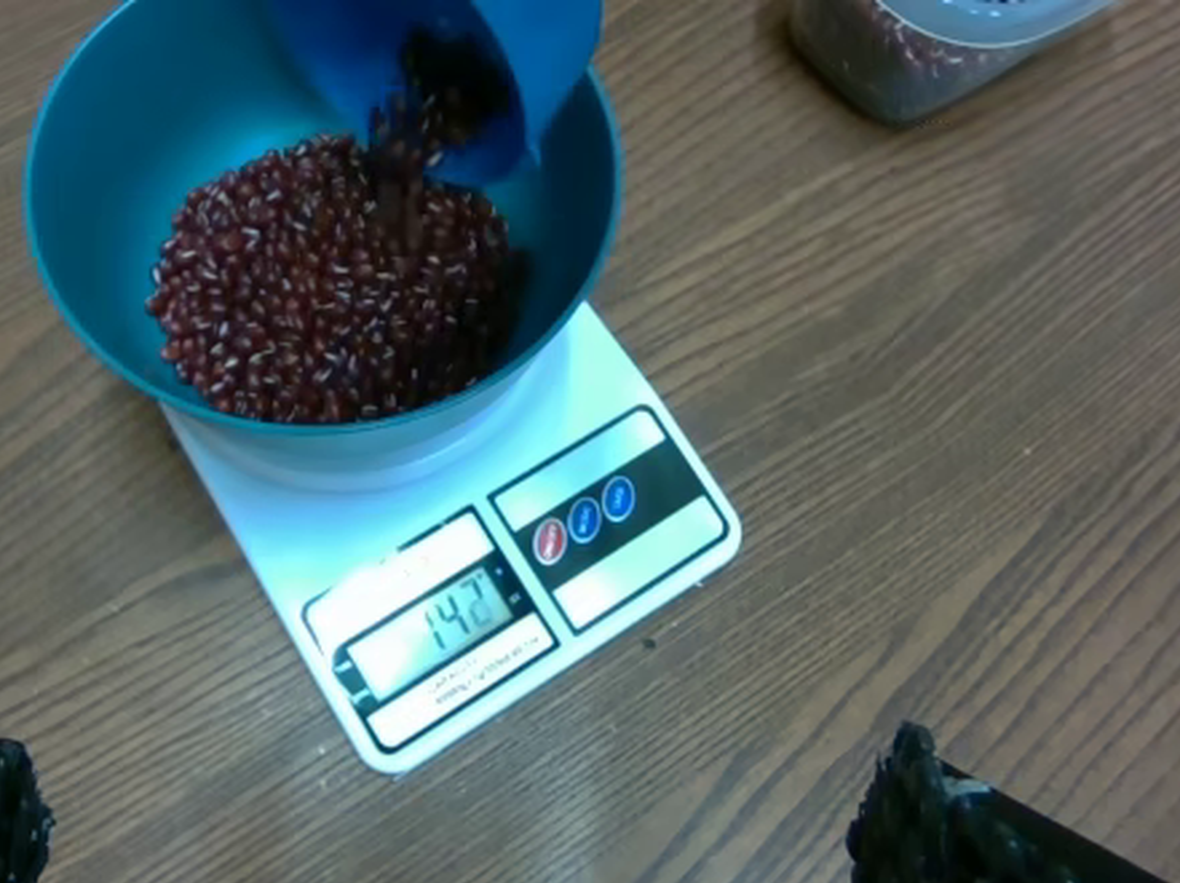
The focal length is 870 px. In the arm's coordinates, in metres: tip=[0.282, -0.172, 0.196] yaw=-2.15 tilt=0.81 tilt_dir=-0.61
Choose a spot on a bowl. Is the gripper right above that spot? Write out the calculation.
Bowl: pixel (94, 244)
Spot straight below the gripper: (445, 803)
Error right in the image ~ -0.110 m
Error up in the image ~ 0.159 m
Image right, in the arm's axes = (cos(yaw), sin(yaw)) = (cos(-2.15), sin(-2.15)) = (-0.547, -0.837)
Image up, in the arm's axes = (-sin(yaw), cos(yaw)) = (0.837, -0.547)
Move = error right * image right + error up * image up = -0.110 * (-0.547, -0.837) + 0.159 * (0.837, -0.547) = (0.193, 0.005) m
Target = tip + move = (0.282, -0.172) + (0.193, 0.005) = (0.475, -0.167) m
Distance to move = sqrt(0.193**2 + 0.005**2) = 0.193 m
Lined up (within 0.02 m)? 0.193 >= 0.02, so no
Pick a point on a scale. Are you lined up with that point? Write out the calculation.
Scale: pixel (255, 496)
Spot straight below the gripper: (445, 803)
Error right in the image ~ -0.067 m
Error up in the image ~ 0.098 m
Image right, in the arm's axes = (cos(yaw), sin(yaw)) = (cos(-2.15), sin(-2.15)) = (-0.547, -0.837)
Image up, in the arm's axes = (-sin(yaw), cos(yaw)) = (0.837, -0.547)
Move = error right * image right + error up * image up = -0.067 * (-0.547, -0.837) + 0.098 * (0.837, -0.547) = (0.119, 0.002) m
Target = tip + move = (0.282, -0.172) + (0.119, 0.002) = (0.401, -0.170) m
Distance to move = sqrt(0.119**2 + 0.002**2) = 0.119 m
Lined up (within 0.02 m)? 0.119 >= 0.02, so no
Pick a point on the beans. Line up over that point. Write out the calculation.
Beans: pixel (327, 279)
Spot straight below the gripper: (445, 803)
Error right in the image ~ -0.041 m
Error up in the image ~ 0.157 m
Image right, in the arm's axes = (cos(yaw), sin(yaw)) = (cos(-2.15), sin(-2.15)) = (-0.547, -0.837)
Image up, in the arm's axes = (-sin(yaw), cos(yaw)) = (0.837, -0.547)
Move = error right * image right + error up * image up = -0.041 * (-0.547, -0.837) + 0.157 * (0.837, -0.547) = (0.154, -0.052) m
Target = tip + move = (0.282, -0.172) + (0.154, -0.052) = (0.436, -0.224) m
Distance to move = sqrt(0.154**2 + (-0.052)**2) = 0.163 m
Lined up before moving (within 0.02 m)? 0.163 >= 0.02, so no
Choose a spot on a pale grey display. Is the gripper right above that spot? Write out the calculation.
Pale grey display: pixel (442, 630)
Spot straight below the gripper: (445, 803)
Error right in the image ~ -0.002 m
Error up in the image ~ 0.054 m
Image right, in the arm's axes = (cos(yaw), sin(yaw)) = (cos(-2.15), sin(-2.15)) = (-0.547, -0.837)
Image up, in the arm's axes = (-sin(yaw), cos(yaw)) = (0.837, -0.547)
Move = error right * image right + error up * image up = -0.002 * (-0.547, -0.837) + 0.054 * (0.837, -0.547) = (0.046, -0.028) m
Target = tip + move = (0.282, -0.172) + (0.046, -0.028) = (0.328, -0.200) m
Distance to move = sqrt(0.046**2 + (-0.028)**2) = 0.054 m
Lined up (within 0.02 m)? 0.054 >= 0.02, so no
